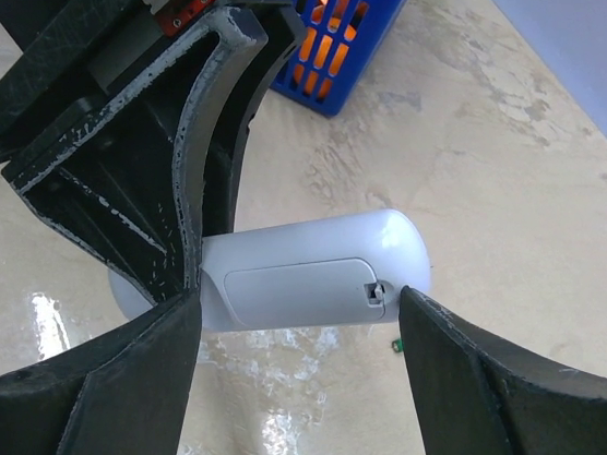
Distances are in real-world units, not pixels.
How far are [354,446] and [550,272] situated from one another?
266 mm

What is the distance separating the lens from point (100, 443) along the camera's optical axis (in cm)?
7.3

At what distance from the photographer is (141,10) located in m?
0.114

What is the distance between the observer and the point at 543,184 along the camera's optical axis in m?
0.481

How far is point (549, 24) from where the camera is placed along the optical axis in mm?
618

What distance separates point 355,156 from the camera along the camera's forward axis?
0.439 meters

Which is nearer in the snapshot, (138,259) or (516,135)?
(138,259)

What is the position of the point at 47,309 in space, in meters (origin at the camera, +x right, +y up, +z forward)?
(-0.183, -0.059, 0.302)

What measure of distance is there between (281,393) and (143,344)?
23.7 cm

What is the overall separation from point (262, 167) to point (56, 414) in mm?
356

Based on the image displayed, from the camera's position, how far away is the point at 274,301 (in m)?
0.162

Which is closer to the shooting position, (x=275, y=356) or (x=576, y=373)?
(x=576, y=373)

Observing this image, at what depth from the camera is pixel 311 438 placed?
298 mm

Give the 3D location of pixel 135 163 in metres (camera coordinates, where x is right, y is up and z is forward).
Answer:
(-0.056, 0.021, 0.143)

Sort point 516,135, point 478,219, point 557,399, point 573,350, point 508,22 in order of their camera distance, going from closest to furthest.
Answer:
point 557,399 → point 573,350 → point 478,219 → point 516,135 → point 508,22

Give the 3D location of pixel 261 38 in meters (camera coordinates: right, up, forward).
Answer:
(-0.012, 0.052, 0.119)

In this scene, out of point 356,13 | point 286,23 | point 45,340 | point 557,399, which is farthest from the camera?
point 356,13

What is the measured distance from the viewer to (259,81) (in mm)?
156

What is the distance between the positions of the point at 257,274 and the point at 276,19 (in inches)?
3.49

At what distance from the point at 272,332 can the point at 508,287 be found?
229 millimetres

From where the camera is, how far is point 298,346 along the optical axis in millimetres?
329

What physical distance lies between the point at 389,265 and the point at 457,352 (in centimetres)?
5.5

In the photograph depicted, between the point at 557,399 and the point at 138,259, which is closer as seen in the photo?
the point at 557,399
